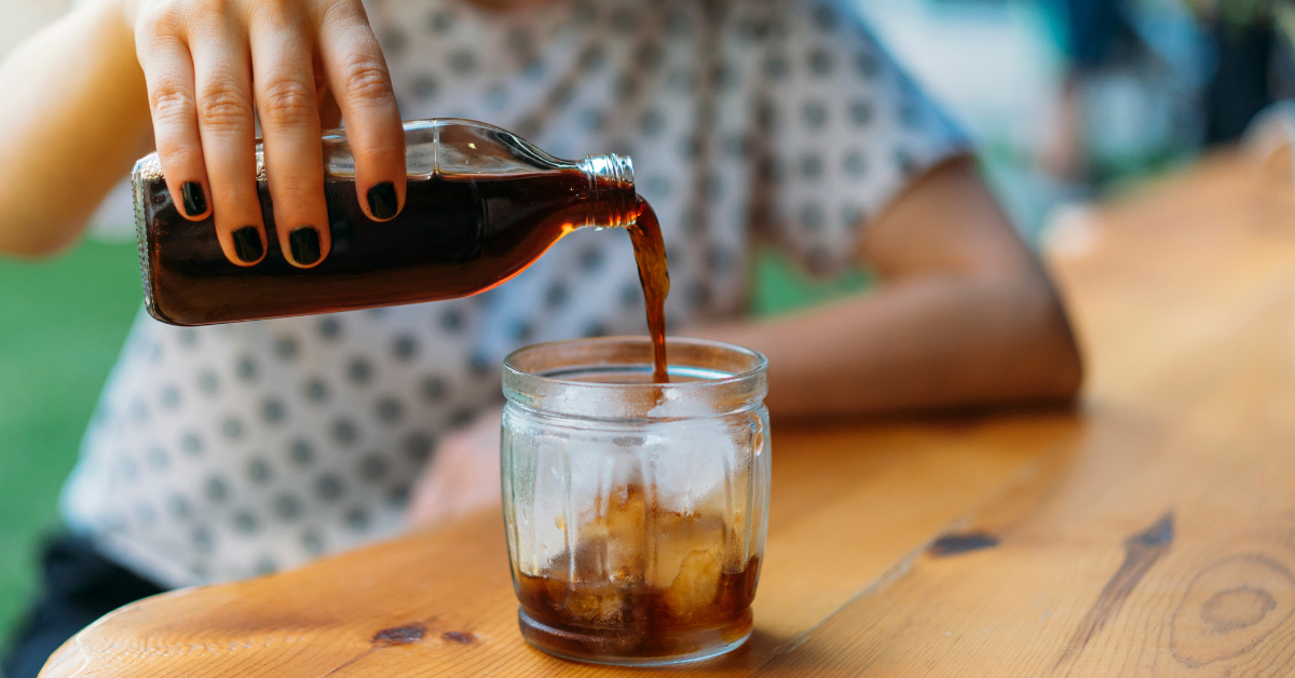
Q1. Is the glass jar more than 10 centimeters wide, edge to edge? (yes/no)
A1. no

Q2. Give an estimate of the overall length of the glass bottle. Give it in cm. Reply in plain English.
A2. It's 15.4 centimeters long.

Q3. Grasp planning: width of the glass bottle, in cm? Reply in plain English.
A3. Around 5.6 centimeters across.

